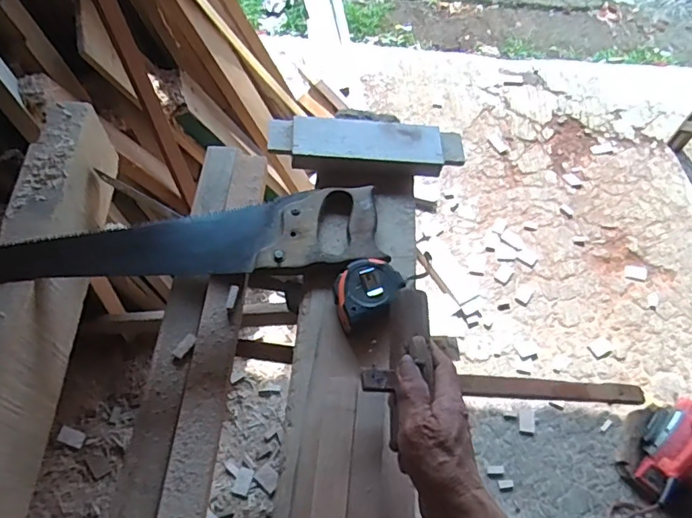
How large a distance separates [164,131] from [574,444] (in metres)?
1.155

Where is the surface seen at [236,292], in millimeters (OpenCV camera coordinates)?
(-145, 45, 709)

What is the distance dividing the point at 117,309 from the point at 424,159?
0.751 metres

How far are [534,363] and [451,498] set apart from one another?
1058mm

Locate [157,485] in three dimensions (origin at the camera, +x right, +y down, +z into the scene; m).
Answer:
(-0.215, 0.259, 0.612)

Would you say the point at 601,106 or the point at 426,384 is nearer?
the point at 426,384

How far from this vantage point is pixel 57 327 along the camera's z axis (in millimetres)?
664

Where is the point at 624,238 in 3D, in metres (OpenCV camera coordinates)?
(0.839, -0.062, 1.613)

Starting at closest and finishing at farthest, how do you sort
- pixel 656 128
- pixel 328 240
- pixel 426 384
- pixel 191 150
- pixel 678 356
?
pixel 426 384, pixel 328 240, pixel 191 150, pixel 678 356, pixel 656 128

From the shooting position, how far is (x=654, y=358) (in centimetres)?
140.2

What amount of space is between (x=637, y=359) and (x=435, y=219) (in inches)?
25.76

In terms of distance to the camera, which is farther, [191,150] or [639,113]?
[639,113]

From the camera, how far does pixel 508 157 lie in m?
1.757

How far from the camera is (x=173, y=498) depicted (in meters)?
0.585

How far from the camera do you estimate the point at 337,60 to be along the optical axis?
1.924 metres

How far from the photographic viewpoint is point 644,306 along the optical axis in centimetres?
148.9

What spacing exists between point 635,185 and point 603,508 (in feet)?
3.282

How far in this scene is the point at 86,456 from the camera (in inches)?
45.40

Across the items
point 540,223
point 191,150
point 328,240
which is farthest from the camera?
point 540,223

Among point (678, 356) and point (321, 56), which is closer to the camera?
point (678, 356)

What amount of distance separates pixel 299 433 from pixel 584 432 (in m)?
0.997

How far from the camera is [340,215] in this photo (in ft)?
2.288

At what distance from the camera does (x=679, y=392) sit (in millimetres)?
1350
